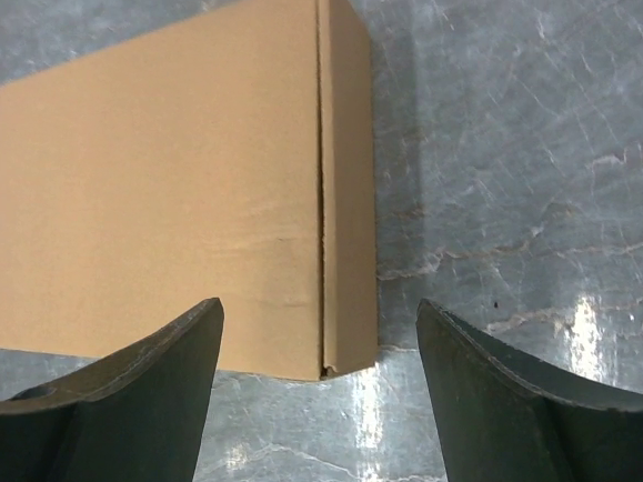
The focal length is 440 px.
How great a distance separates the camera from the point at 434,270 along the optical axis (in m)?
0.226

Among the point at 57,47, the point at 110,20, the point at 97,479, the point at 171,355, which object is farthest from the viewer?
the point at 57,47

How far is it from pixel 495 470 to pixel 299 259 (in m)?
0.120

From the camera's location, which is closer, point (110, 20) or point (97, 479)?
point (97, 479)

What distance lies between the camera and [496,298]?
0.212m

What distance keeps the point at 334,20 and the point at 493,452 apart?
0.188 metres

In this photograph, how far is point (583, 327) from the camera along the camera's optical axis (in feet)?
0.639

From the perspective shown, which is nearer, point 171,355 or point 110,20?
point 171,355

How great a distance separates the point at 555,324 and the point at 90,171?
26.2 centimetres

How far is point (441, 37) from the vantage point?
0.765 ft

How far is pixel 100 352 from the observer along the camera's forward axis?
0.239 m

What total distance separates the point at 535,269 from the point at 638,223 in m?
0.046

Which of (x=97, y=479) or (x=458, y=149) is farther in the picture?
(x=458, y=149)

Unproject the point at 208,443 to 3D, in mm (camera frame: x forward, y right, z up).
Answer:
(280, -74, -132)

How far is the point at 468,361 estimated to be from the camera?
9.8cm

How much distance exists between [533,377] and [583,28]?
0.195 m

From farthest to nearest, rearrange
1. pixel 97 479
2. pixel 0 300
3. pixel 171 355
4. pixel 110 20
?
pixel 110 20, pixel 0 300, pixel 171 355, pixel 97 479

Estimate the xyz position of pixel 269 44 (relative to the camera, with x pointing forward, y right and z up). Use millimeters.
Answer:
(204, -24, 92)

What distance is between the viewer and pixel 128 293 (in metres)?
0.232

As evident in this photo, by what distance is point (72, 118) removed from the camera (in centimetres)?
26.4

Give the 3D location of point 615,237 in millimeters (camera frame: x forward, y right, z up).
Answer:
(192, 132, 2)

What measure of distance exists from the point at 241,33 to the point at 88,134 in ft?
0.377

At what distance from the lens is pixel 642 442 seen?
0.047m
